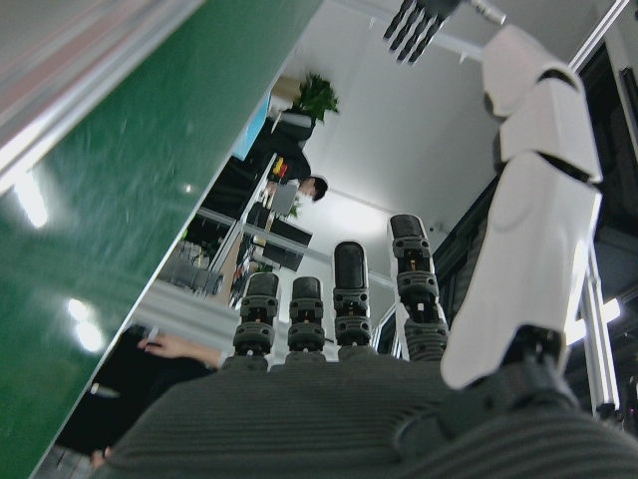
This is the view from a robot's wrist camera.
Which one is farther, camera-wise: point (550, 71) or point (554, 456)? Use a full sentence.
Of point (550, 71) and point (554, 456), the camera is farther from point (550, 71).
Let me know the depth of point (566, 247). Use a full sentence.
Along the camera's viewing axis, point (566, 247) is 3.0 in out.
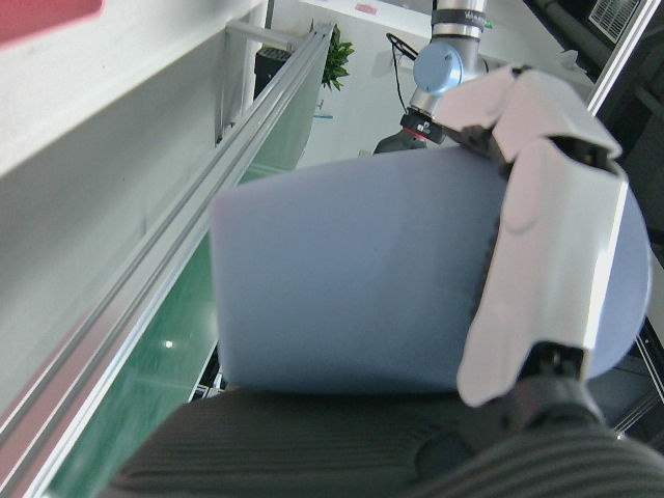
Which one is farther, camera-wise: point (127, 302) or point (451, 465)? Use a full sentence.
Of point (127, 302) and point (451, 465), the camera is farther from point (127, 302).
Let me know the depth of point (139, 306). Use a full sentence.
Along the camera's viewing axis, point (139, 306) is 15.0 in out.
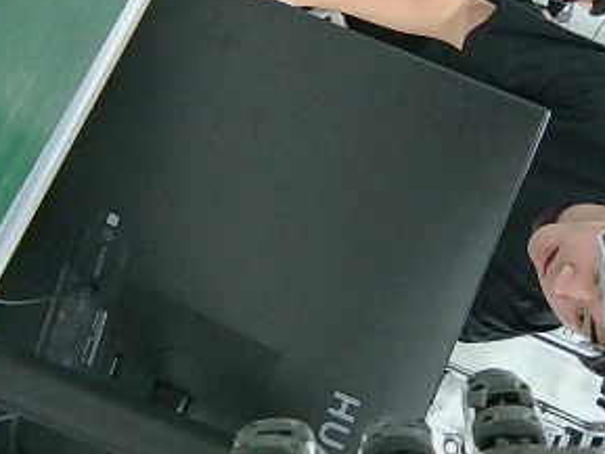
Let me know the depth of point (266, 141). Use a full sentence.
Along the camera's viewing axis, point (266, 141) is 24.7 in out.
